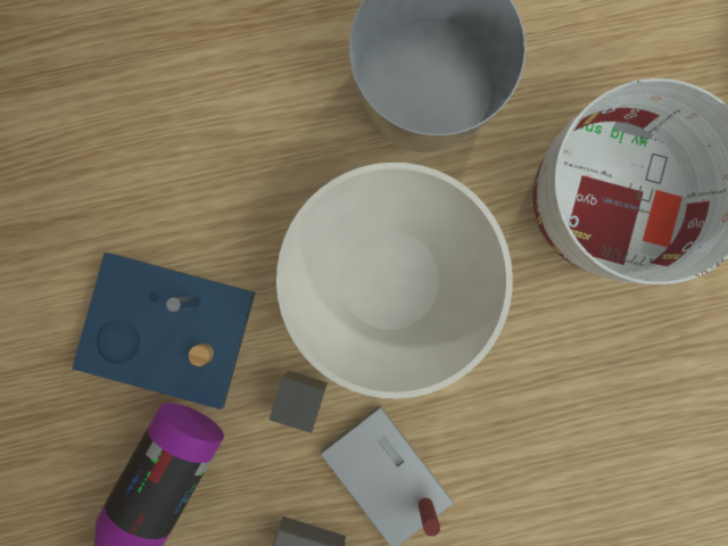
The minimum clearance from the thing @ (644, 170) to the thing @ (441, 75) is 39 mm.
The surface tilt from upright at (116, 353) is 90 degrees.
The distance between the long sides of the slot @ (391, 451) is 6 mm.
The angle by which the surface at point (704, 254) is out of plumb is 3 degrees.
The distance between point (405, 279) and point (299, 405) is 111 mm.
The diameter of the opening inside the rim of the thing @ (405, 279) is 131 mm.
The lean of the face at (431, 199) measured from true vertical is 26 degrees.
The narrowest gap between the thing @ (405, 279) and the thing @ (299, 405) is 24 mm.
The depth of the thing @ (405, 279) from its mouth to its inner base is 61 mm.
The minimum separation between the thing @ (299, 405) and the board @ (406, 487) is 18 mm.
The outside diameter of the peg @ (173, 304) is 8 mm.
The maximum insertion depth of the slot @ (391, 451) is 4 mm.
